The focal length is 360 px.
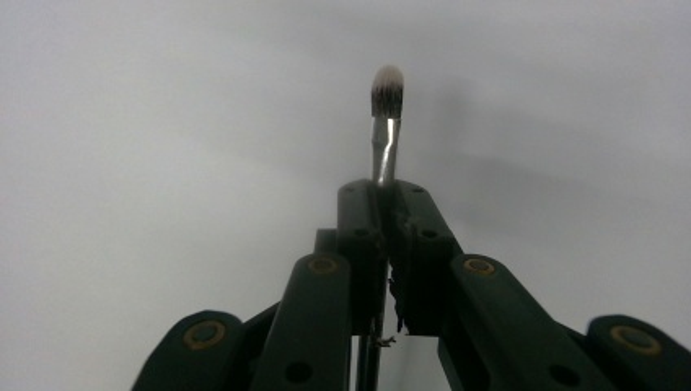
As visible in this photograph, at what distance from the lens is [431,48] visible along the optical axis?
158 mm

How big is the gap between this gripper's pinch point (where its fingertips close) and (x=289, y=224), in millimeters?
64

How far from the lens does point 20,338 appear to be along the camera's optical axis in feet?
0.586

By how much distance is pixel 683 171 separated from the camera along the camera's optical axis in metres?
0.149

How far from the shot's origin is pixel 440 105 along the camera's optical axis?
0.158 metres

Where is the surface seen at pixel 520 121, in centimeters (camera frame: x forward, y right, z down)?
(15.5, 7.7, -3.2)

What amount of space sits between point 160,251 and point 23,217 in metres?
0.074

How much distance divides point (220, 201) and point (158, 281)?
0.050 m

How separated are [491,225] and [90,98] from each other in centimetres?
20.0

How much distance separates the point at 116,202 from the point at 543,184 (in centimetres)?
20.0

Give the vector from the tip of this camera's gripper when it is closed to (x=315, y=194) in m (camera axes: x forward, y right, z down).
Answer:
(0.051, -0.022, -0.007)

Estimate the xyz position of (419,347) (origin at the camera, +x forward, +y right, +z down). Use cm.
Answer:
(16.1, 3.4, 7.0)

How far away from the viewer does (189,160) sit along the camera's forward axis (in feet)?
0.554

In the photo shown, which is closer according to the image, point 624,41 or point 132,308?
point 624,41

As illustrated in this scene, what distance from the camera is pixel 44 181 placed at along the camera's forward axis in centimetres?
17.6

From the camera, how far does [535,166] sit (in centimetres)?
15.5

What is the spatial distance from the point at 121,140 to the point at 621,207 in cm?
23.2

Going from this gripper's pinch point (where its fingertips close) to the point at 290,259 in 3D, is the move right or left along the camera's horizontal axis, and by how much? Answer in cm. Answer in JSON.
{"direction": "left", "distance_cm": 3.4}

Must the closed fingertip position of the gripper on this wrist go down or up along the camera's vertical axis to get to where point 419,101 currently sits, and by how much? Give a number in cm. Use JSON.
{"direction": "up", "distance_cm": 4.8}

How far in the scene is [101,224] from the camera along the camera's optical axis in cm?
17.4

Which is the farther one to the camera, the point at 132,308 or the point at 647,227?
the point at 132,308

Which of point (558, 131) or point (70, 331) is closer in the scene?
point (558, 131)

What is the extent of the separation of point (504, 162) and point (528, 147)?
0.040 ft

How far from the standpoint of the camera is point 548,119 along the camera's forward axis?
6.05 inches

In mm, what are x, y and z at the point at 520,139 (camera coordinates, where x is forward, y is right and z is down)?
(155, 77, -24)
